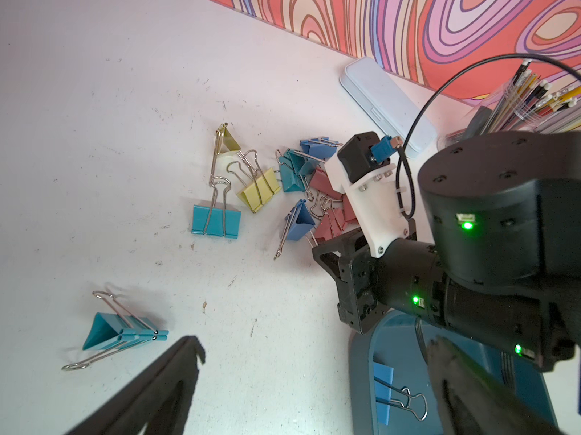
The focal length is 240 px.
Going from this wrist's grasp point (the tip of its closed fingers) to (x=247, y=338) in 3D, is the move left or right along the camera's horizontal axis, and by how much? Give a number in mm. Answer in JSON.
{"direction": "left", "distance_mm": 53}

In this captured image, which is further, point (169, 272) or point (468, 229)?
point (169, 272)

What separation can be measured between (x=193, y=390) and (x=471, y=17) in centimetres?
67.7

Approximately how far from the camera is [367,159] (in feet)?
0.640

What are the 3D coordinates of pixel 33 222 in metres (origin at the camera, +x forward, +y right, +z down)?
(0.257, -0.246, 0.004)

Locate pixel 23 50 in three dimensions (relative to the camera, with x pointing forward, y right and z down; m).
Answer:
(0.315, -0.314, -0.187)

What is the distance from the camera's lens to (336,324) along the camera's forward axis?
296 mm

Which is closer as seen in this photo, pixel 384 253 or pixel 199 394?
pixel 384 253

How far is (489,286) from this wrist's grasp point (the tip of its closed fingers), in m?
0.102

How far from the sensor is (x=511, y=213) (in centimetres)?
9.7

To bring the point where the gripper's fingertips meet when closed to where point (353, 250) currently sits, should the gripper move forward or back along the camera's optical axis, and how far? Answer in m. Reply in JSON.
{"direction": "forward", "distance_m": 0.104}

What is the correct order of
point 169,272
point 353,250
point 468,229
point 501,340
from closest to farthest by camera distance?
point 468,229
point 501,340
point 353,250
point 169,272

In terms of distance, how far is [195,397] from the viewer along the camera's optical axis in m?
0.241

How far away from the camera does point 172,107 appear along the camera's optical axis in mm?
340

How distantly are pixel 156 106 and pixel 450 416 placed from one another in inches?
15.64

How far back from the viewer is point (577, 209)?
87 mm

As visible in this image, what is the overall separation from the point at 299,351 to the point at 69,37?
0.468 metres

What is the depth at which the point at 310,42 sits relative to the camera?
0.470 m

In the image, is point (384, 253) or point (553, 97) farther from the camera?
point (553, 97)

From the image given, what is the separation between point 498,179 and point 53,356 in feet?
1.126

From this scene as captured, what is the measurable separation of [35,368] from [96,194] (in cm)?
15.2

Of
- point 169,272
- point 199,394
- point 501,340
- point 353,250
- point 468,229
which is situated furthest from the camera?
point 169,272

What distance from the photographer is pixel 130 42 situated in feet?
1.181

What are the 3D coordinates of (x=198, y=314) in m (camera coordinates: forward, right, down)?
(0.265, -0.094, 0.094)

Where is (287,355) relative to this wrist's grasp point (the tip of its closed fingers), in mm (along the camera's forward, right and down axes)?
(175, -11, 93)

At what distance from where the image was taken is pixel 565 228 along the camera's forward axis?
0.306 ft

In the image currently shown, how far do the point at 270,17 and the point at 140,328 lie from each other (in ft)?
1.721
